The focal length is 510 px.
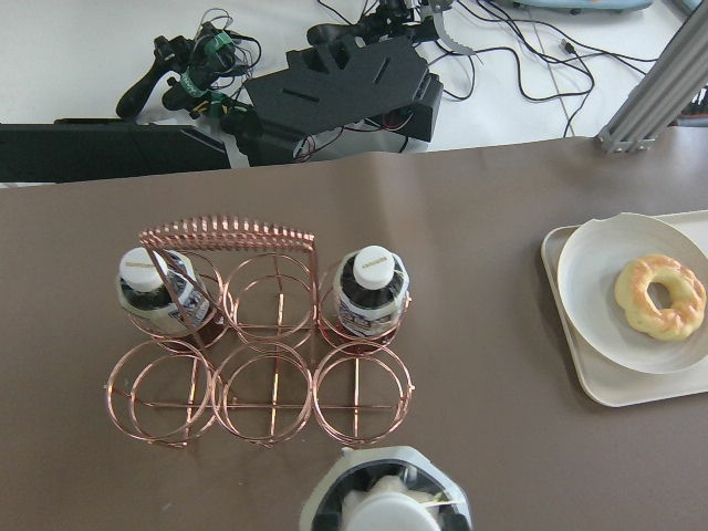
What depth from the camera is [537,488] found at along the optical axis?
532 millimetres

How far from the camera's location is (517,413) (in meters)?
0.56

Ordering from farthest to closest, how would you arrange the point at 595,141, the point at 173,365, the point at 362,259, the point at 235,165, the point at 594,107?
1. the point at 594,107
2. the point at 235,165
3. the point at 595,141
4. the point at 173,365
5. the point at 362,259

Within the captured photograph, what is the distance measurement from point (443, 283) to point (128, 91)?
0.55 metres

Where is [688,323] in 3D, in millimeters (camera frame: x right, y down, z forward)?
(378, 62, 580)

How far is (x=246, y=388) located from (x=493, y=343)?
28.2 cm

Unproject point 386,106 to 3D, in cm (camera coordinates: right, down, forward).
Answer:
(4.2, -21.2, 67.5)

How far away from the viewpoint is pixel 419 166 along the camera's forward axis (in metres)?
0.68

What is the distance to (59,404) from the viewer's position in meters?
0.54

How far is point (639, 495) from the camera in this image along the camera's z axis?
0.54 metres

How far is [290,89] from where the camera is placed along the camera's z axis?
27.03 inches

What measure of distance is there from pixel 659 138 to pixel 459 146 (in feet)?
0.92

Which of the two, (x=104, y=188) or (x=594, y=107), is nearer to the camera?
(x=104, y=188)

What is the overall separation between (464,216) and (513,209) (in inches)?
2.61

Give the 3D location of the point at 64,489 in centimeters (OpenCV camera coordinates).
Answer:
(-28.7, 21.9, 50.7)

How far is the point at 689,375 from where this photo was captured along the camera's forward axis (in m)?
0.59

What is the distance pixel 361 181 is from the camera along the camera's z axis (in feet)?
2.17

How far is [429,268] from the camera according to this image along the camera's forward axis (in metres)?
0.62

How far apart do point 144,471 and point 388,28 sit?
750 mm

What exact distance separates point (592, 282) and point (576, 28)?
56.6cm

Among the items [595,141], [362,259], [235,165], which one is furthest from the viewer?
[235,165]

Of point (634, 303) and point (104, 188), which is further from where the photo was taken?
point (104, 188)
